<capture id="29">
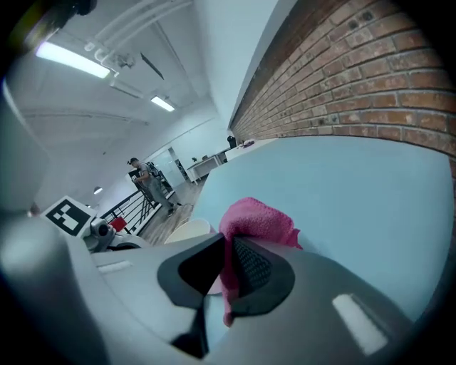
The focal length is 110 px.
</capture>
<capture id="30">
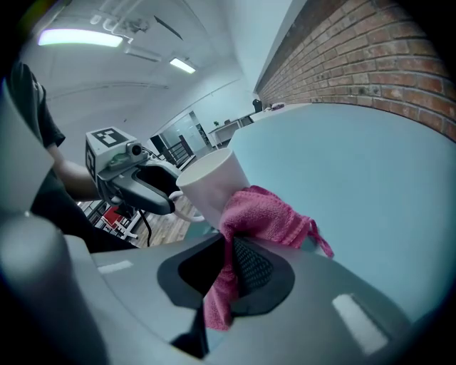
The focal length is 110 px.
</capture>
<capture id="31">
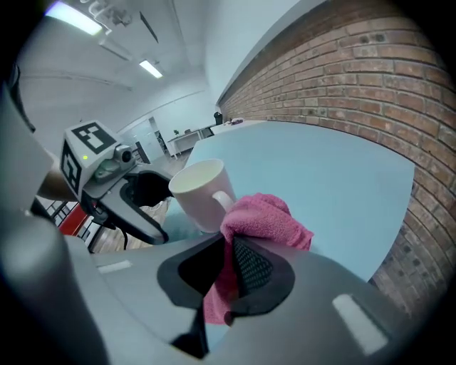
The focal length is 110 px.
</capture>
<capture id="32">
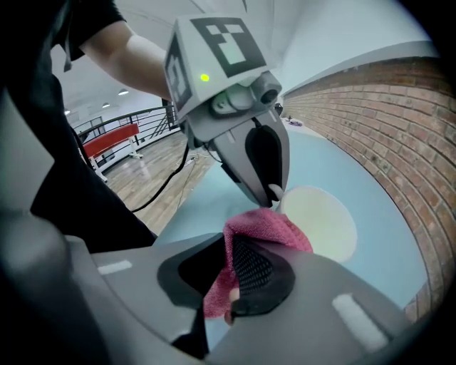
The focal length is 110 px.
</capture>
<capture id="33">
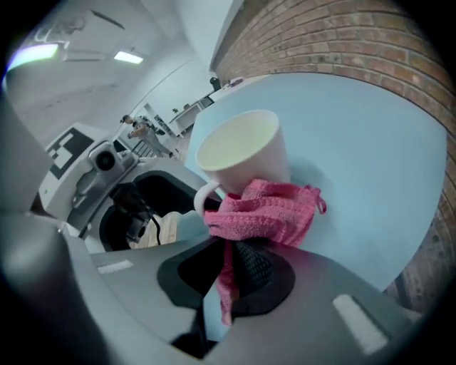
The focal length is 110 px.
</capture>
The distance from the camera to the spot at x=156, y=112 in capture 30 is 340 centimeters.
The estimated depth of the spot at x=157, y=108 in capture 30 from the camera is 335 centimeters.
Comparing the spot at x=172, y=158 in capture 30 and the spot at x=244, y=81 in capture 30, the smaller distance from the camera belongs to the spot at x=244, y=81 in capture 30.
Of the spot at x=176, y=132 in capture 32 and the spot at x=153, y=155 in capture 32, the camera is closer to the spot at x=153, y=155 in capture 32.
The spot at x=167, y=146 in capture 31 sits 386 centimeters from the camera.
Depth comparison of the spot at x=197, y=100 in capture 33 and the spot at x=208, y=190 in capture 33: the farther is the spot at x=197, y=100 in capture 33.
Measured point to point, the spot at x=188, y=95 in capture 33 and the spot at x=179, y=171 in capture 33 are 439 centimeters apart.
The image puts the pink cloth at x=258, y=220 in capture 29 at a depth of 10 centimeters.
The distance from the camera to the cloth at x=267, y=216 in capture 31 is 9 centimeters.
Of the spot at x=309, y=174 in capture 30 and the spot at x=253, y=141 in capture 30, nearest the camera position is the spot at x=309, y=174 in capture 30.
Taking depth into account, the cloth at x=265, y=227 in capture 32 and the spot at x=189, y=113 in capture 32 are 12 centimeters apart.
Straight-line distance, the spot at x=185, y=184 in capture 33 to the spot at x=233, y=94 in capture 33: 91 centimeters.
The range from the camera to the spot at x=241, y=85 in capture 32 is 8 centimeters.
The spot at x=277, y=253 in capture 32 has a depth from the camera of 6 centimeters.
